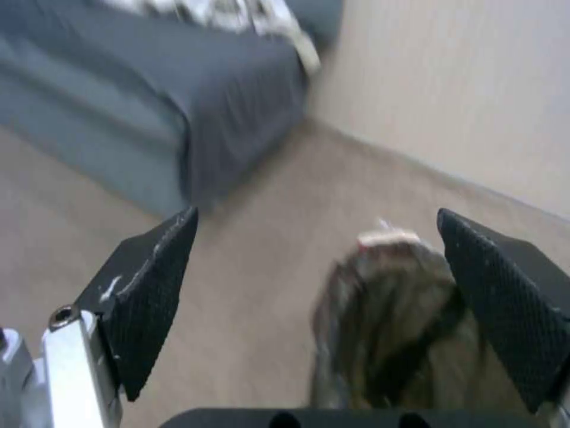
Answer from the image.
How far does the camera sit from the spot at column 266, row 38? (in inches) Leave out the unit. 32.3
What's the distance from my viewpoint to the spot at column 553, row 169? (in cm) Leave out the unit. 100.8
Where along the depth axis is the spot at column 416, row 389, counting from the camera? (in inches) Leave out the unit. 16.0
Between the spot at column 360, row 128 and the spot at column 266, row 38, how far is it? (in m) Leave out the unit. 0.525
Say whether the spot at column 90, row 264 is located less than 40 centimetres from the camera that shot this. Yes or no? no
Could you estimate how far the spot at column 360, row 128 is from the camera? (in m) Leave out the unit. 1.187
